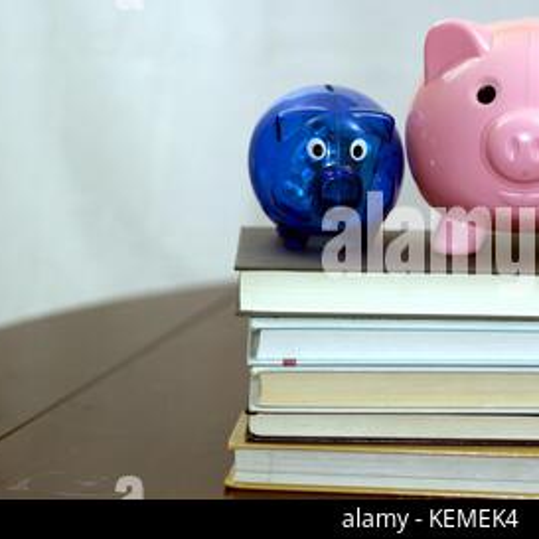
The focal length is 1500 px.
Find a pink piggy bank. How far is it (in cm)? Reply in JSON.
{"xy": [526, 129], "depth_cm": 87.1}
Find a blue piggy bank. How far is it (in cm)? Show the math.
Pixel: (324, 160)
Edge pixels: (259, 200), (391, 121)
Apparent span = √((391 - 259)² + (200 - 121)²) = 154 px
Physical span ≈ 9.2 cm
Depth = focal length · physical span / apparent span = 1500 · 9.2 / 154 = 89.6 cm
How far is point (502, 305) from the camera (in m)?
0.871
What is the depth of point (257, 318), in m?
0.865
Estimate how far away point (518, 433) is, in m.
0.877
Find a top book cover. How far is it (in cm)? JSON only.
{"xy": [409, 259], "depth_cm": 90.3}
